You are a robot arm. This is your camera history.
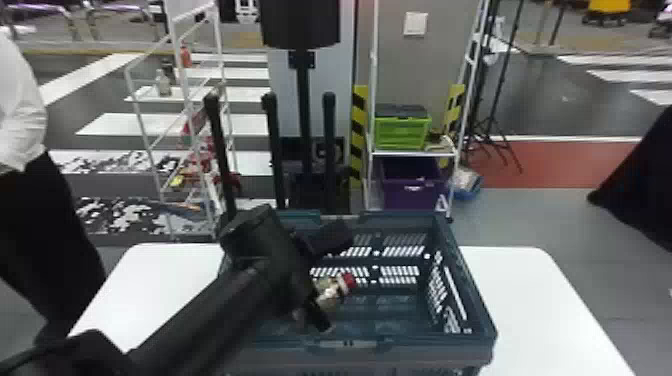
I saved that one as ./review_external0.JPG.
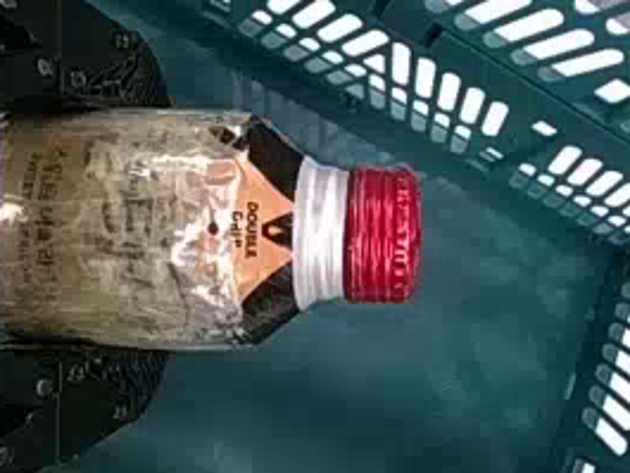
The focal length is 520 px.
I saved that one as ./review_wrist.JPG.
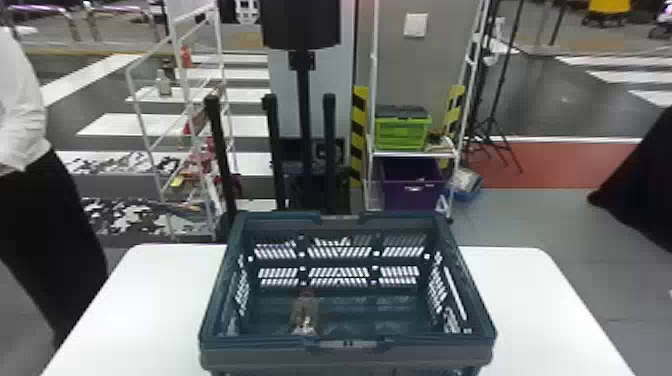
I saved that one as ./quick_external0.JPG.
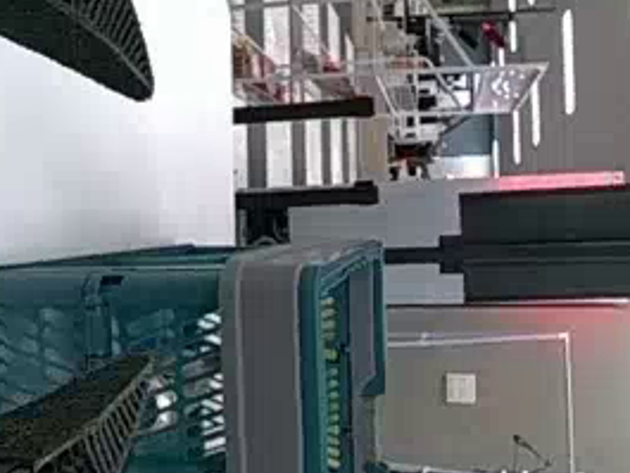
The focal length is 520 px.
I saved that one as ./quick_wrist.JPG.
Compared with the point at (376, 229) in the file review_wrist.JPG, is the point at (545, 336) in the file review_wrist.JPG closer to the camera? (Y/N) N
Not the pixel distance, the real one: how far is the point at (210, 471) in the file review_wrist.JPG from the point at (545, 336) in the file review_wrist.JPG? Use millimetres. 219
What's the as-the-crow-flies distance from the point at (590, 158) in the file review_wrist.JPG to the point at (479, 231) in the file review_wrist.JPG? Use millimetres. 96
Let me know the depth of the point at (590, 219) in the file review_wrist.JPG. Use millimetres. 303
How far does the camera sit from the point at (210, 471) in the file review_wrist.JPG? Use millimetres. 287
